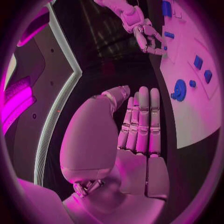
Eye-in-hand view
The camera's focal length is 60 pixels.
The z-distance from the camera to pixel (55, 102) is 33.4 inches.
